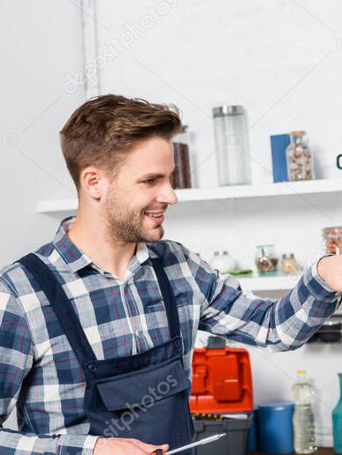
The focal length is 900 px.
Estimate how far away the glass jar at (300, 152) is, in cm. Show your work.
Opposite edges: (297, 130), (301, 180)
Physical span: about 16.8 cm
Apparent span = sqrt((301 - 297)^2 + (180 - 130)^2) = 50 px
Distance = focal length * physical span / apparent span = 900 * 16.8 / 50 = 302.4 cm
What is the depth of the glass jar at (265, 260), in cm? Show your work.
Opposite edges: (266, 245), (266, 276)
Physical span: about 10.9 cm
Apparent span = 276 - 245 = 31 px
Distance = focal length * physical span / apparent span = 900 * 10.9 / 31 = 316.5 cm
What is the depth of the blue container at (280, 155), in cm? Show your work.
Opposite edges: (279, 133), (282, 182)
Physical span: about 16.3 cm
Apparent span = sqrt((282 - 279)^2 + (182 - 133)^2) = 49 px
Distance = focal length * physical span / apparent span = 900 * 16.3 / 49 = 299.4 cm
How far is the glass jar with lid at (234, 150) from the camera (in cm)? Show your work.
Opposite edges: (228, 105), (235, 185)
Physical span: about 28.2 cm
Apparent span = sqrt((235 - 228)^2 + (185 - 105)^2) = 80 px
Distance = focal length * physical span / apparent span = 900 * 28.2 / 80 = 317.2 cm
